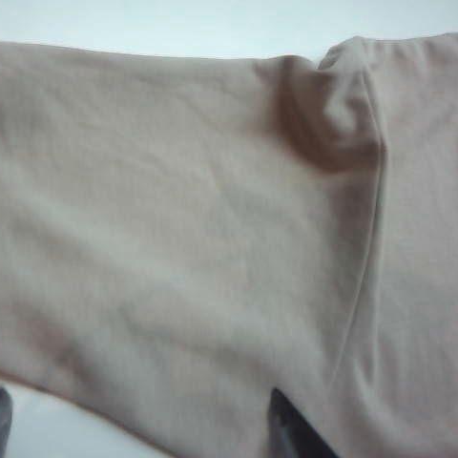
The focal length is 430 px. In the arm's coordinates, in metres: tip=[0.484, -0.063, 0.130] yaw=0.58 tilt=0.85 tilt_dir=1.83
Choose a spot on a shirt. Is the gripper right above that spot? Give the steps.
Shirt: pixel (152, 239)
Spot straight below the gripper: (79, 382)
Gap right in the picture ≈ 0.024 m
Gap up in the picture ≈ 0.059 m
Picture right, in the arm's axes = (cos(yaw), sin(yaw)) = (cos(0.58), sin(0.58)) = (0.836, 0.548)
Picture up, in the arm's axes = (-sin(yaw), cos(yaw)) = (-0.548, 0.836)
Move = gap right * picture right + gap up * picture up = 0.024 * (0.836, 0.548) + 0.059 * (-0.548, 0.836) = (-0.012, 0.062) m
Goal = tip + move = (0.484, -0.063) + (-0.012, 0.062) = (0.472, -0.001) m
Distance to move = sqrt((-0.012)^2 + 0.062^2) = 0.063 m
Lined up (within 0.02 m)? 0.063 >= 0.02, so no
